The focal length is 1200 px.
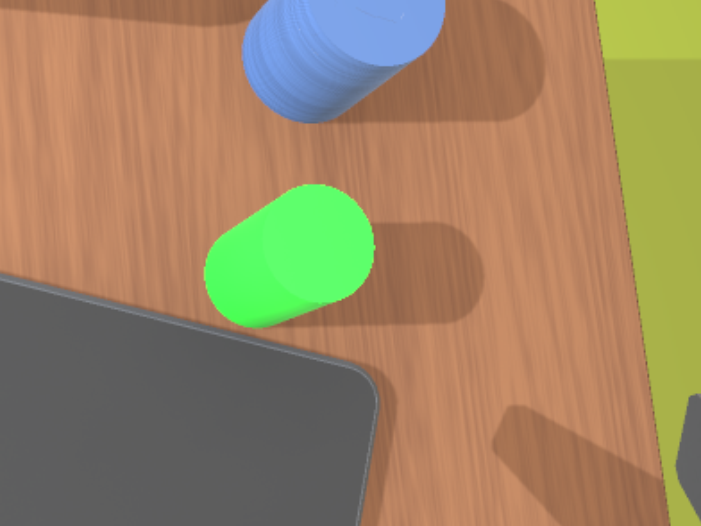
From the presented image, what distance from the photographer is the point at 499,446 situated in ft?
1.064

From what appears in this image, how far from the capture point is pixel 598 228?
349 millimetres

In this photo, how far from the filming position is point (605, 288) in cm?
34.7

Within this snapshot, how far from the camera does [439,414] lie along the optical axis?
319mm

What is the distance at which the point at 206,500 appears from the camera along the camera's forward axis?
0.921 feet

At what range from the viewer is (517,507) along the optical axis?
12.73 inches

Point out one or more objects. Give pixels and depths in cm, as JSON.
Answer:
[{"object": "phone", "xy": [68, 442], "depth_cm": 27.0}, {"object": "cylinder", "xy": [290, 258], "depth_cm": 26.3}]
